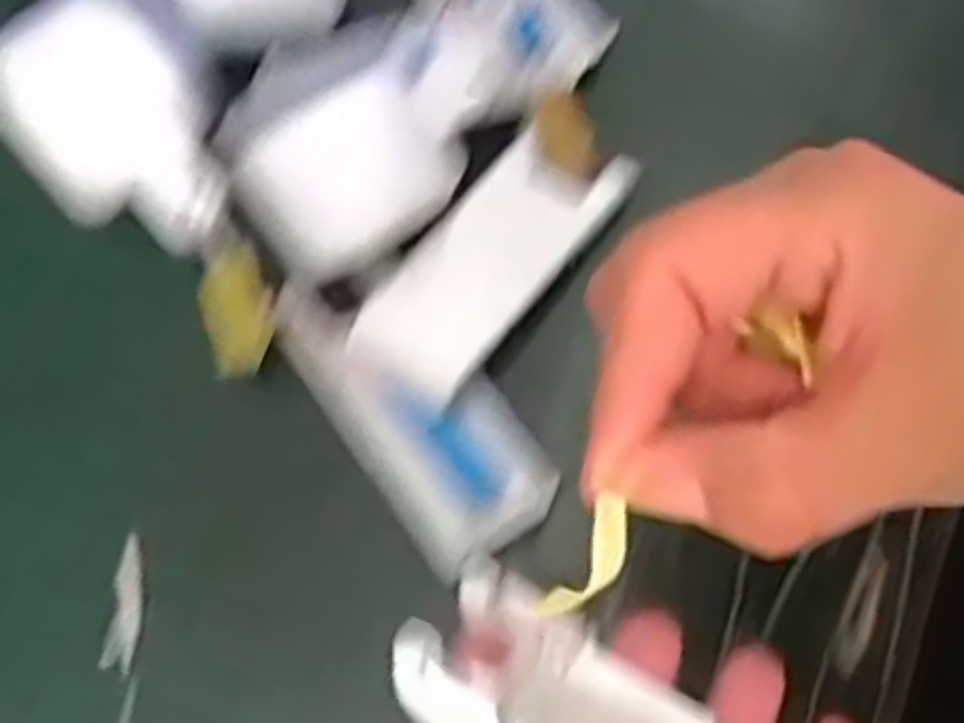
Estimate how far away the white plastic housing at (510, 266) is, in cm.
39.0
